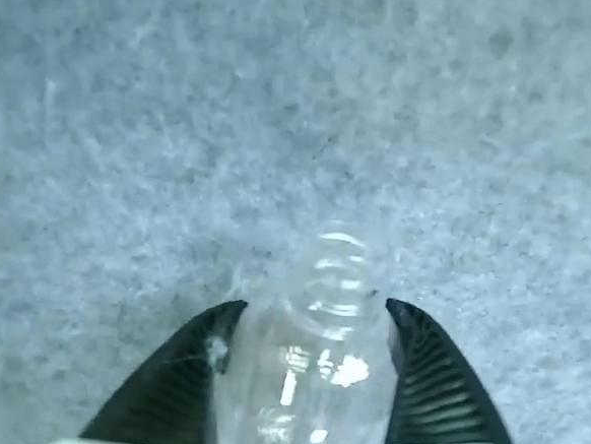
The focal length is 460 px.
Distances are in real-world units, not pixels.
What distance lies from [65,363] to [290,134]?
3.98 inches

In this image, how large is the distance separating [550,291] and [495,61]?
0.072 m

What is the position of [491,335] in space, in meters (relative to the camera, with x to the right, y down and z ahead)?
(0.063, 0.037, 0.145)

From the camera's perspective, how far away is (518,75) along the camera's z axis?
121mm

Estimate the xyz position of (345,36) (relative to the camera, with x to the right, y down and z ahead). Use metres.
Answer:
(0.013, -0.048, 0.118)

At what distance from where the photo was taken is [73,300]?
0.462 ft

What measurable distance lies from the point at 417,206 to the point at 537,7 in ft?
0.195

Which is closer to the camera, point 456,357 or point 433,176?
point 456,357

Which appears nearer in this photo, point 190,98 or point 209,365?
point 209,365

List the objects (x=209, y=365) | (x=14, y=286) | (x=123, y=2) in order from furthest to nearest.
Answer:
(x=14, y=286) → (x=123, y=2) → (x=209, y=365)

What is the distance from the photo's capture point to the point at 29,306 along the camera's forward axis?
0.463 ft

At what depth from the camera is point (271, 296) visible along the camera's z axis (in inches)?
5.44

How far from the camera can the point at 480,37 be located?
118 mm

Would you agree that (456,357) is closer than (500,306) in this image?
Yes

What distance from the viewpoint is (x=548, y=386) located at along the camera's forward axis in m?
0.151

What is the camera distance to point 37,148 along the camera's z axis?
127mm

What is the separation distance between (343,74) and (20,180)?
0.303 feet

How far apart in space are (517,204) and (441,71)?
45 millimetres

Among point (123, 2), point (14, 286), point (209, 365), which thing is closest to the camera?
point (209, 365)

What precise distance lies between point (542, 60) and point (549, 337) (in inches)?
3.38

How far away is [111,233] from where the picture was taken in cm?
13.4

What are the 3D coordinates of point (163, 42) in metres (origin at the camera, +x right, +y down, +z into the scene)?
(-0.033, -0.045, 0.118)

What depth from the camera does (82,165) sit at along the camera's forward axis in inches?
5.03
